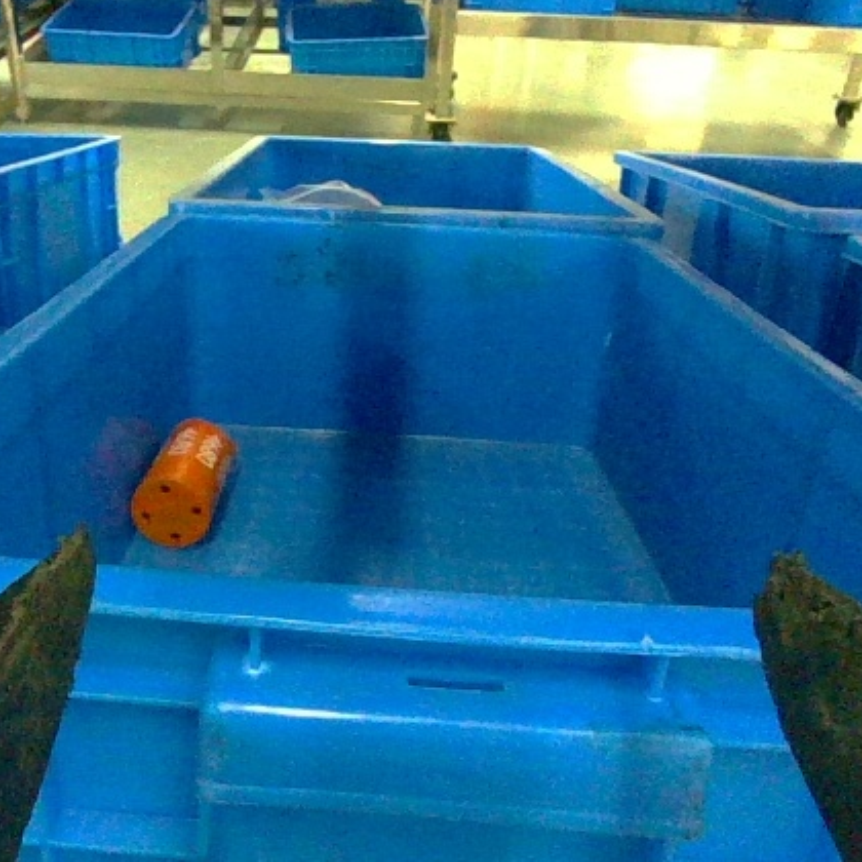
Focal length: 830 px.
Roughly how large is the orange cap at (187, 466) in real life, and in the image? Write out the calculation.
Actual size: about 7.7 cm
Edges: (160, 544), (204, 422)
Size in pixels = sqrt((204 - 160)^2 + (544 - 422)^2) = 130 px
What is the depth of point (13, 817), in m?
0.084
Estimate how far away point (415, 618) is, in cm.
16.1
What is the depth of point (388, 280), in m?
0.565
